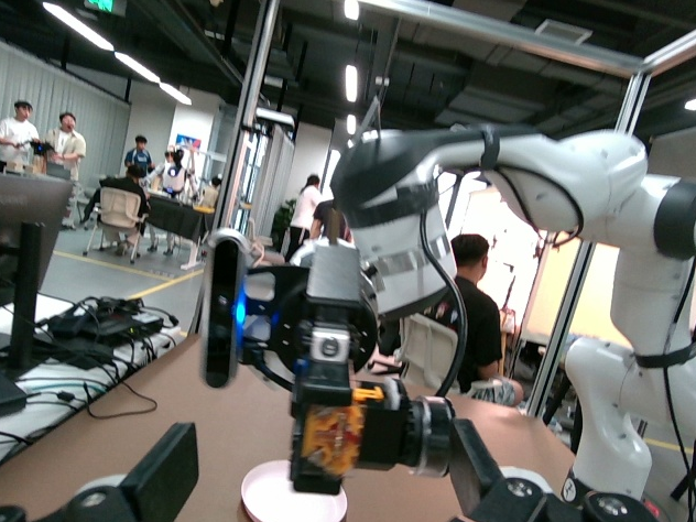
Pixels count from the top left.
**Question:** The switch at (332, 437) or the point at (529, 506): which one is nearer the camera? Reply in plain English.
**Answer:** Going with the point at (529, 506).

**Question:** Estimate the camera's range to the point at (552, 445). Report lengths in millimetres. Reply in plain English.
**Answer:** 1242 mm or so.

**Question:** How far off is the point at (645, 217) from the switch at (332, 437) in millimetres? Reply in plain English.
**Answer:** roughly 557 mm

